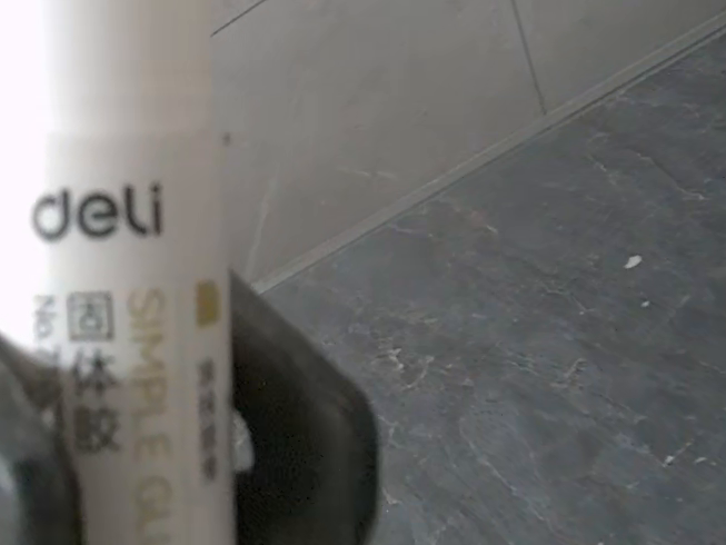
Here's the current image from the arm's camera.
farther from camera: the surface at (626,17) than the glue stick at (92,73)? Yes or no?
Yes.
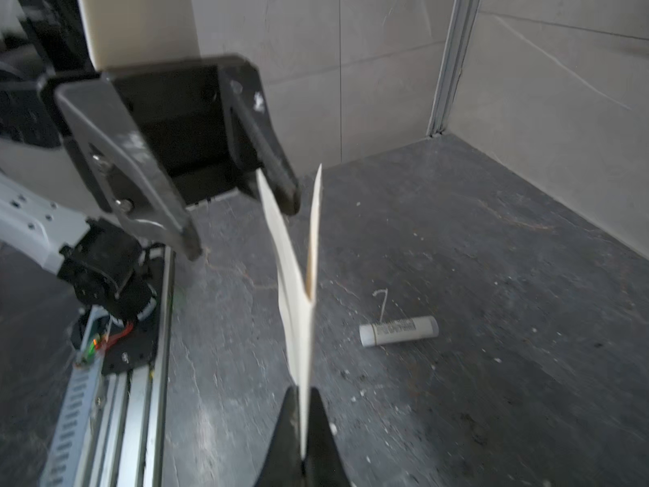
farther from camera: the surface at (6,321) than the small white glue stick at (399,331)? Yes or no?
Yes.
